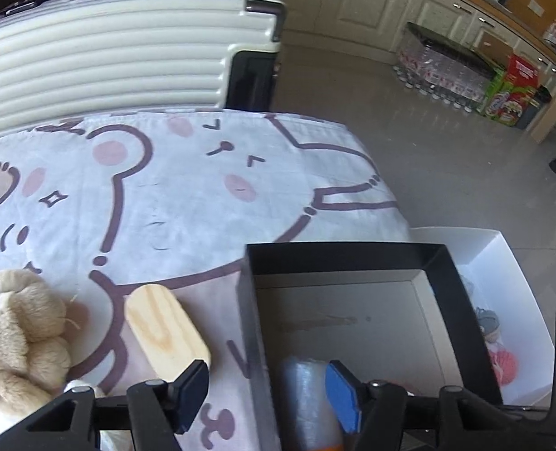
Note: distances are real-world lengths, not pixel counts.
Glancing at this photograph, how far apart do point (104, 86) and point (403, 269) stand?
446 millimetres

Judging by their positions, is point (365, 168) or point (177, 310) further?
point (365, 168)

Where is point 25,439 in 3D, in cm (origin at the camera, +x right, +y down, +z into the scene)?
(-5.8, 4.5, 4.9)

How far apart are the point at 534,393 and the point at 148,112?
30.11 inches

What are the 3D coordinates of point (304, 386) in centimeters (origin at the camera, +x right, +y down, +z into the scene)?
(2.0, 11.3, 22.0)

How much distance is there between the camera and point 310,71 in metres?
1.086

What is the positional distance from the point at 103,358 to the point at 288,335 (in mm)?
161

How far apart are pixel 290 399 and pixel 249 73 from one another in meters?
0.422

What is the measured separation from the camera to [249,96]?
0.489m

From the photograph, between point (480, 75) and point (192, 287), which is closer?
point (192, 287)

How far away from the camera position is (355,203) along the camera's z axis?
412 millimetres

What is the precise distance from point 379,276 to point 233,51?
34.4cm

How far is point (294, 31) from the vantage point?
1182 millimetres

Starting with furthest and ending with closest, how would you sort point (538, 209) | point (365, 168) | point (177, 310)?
point (538, 209)
point (365, 168)
point (177, 310)

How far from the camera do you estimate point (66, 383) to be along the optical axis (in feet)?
0.698

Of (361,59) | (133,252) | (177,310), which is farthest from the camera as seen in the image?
(361,59)

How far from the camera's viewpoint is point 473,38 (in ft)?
4.047

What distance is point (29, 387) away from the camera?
17.7 centimetres

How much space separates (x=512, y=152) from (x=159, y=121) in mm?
1379

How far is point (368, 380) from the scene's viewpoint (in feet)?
0.888

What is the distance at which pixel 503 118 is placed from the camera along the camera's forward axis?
52.29 inches

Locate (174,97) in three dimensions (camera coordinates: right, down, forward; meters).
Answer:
(-0.144, -0.191, 0.451)

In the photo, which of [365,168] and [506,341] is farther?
[506,341]
